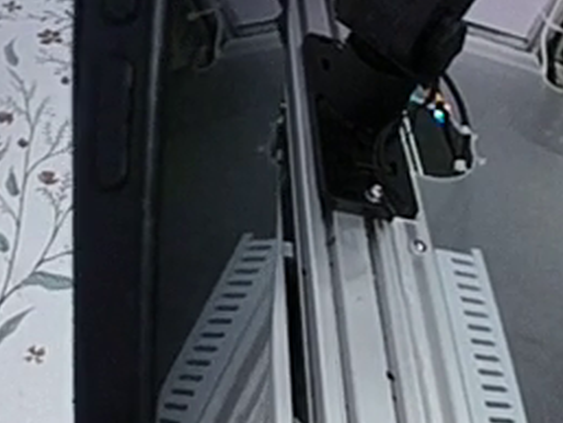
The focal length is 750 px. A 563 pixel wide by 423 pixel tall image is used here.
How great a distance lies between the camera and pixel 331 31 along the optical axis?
2.147 feet

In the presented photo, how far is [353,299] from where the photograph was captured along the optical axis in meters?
0.442

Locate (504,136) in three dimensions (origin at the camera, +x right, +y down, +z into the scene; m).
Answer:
(0.193, -0.062, 0.624)

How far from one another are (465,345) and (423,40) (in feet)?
0.628

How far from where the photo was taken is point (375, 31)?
1.537 ft

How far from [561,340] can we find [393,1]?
0.819 ft

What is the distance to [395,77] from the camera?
0.500 meters

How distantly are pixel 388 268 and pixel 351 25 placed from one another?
0.160 metres

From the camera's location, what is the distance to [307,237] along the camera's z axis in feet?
1.535

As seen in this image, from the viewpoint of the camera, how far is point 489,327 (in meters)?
0.461

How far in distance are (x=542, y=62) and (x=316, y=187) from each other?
0.387 meters

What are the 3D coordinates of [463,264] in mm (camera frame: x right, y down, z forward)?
(122, 37, 494)

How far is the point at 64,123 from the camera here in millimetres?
464

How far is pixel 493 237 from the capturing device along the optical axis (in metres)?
0.524

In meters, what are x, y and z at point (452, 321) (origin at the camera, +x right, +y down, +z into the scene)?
(0.106, 0.069, 0.454)

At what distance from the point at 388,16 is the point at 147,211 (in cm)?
41.9

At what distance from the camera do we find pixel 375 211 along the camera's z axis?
0.496 m
